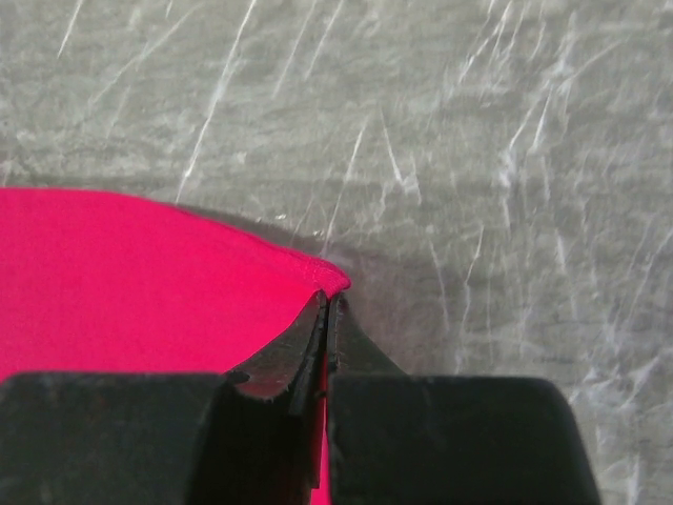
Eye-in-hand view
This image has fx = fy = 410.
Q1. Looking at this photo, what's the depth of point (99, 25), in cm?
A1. 32.2 cm

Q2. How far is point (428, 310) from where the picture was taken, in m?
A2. 0.260 m

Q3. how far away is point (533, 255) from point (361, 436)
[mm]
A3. 245 mm

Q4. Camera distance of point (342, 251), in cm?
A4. 27.3 cm

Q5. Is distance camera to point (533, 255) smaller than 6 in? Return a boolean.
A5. false

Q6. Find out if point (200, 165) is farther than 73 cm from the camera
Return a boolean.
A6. false

